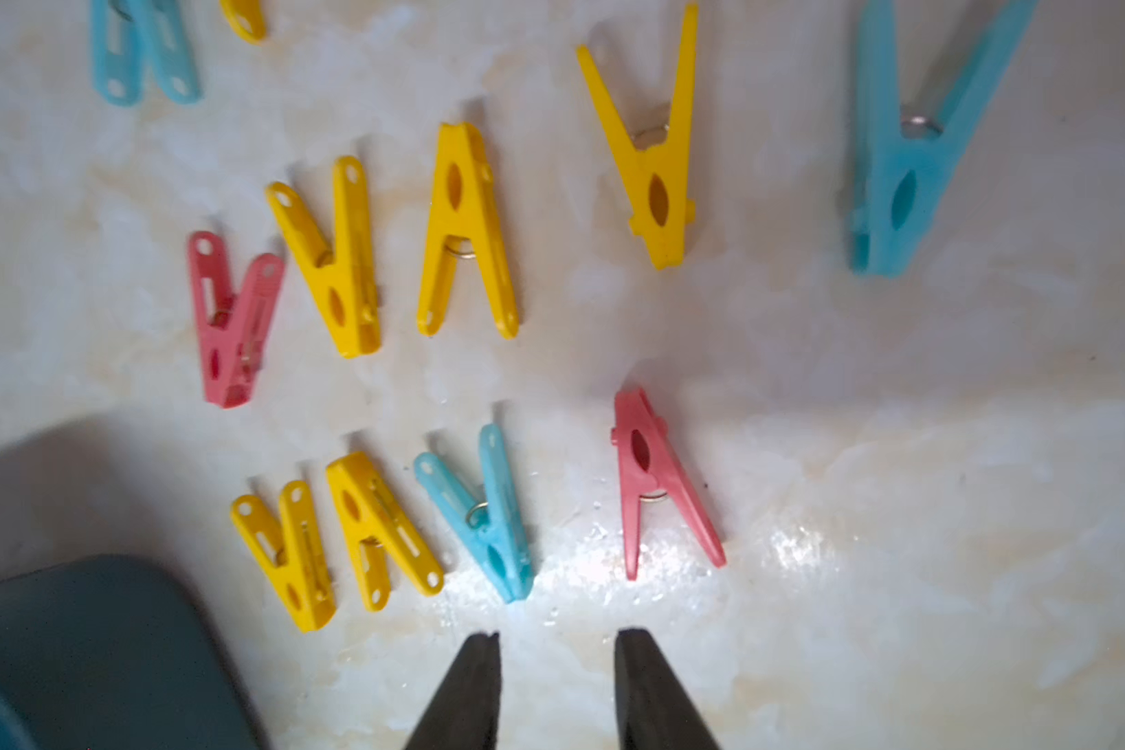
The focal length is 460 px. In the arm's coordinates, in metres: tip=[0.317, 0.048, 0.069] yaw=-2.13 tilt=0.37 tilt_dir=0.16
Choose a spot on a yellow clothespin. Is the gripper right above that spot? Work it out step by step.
Yellow clothespin: at (655, 170)
Spot straight below the gripper: (597, 534)
Gap right in the picture ≈ 0.014 m
Gap up in the picture ≈ 0.101 m
Picture right, in the arm's axes = (cos(yaw), sin(yaw)) = (cos(-2.13), sin(-2.13)) = (-0.531, -0.848)
Picture up, in the arm's axes = (-sin(yaw), cos(yaw)) = (0.848, -0.531)
Move = gap right × picture right + gap up × picture up = 0.014 × (-0.531, -0.848) + 0.101 × (0.848, -0.531) = (0.078, -0.066) m
Goal = tip + move = (0.317, 0.048) + (0.078, -0.066) = (0.395, -0.018) m
Distance to move = √(0.078² + (-0.066)²) = 0.102 m
Lined up (within 0.02 m)? 0.102 ≥ 0.02, so no
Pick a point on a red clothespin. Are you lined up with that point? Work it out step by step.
Red clothespin: at (655, 476)
Spot straight below the gripper: (597, 534)
Gap right in the picture ≈ 0.018 m
Gap up in the picture ≈ 0.024 m
Picture right, in the arm's axes = (cos(yaw), sin(yaw)) = (cos(-2.13), sin(-2.13)) = (-0.531, -0.848)
Picture up, in the arm's axes = (-sin(yaw), cos(yaw)) = (0.848, -0.531)
Move = gap right × picture right + gap up × picture up = 0.018 × (-0.531, -0.848) + 0.024 × (0.848, -0.531) = (0.011, -0.028) m
Goal = tip + move = (0.317, 0.048) + (0.011, -0.028) = (0.328, 0.020) m
Distance to move = √(0.011² + (-0.028)²) = 0.030 m
Lined up (within 0.02 m)? 0.030 ≥ 0.02, so no
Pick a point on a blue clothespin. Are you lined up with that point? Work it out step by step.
Blue clothespin: at (902, 167)
Spot straight below the gripper: (597, 534)
Gap right in the picture ≈ 0.069 m
Gap up in the picture ≈ 0.099 m
Picture right, in the arm's axes = (cos(yaw), sin(yaw)) = (cos(-2.13), sin(-2.13)) = (-0.531, -0.848)
Picture up, in the arm's axes = (-sin(yaw), cos(yaw)) = (0.848, -0.531)
Move = gap right × picture right + gap up × picture up = 0.069 × (-0.531, -0.848) + 0.099 × (0.848, -0.531) = (0.047, -0.111) m
Goal = tip + move = (0.317, 0.048) + (0.047, -0.111) = (0.364, -0.063) m
Distance to move = √(0.047² + (-0.111)²) = 0.121 m
Lined up (within 0.02 m)? 0.121 ≥ 0.02, so no
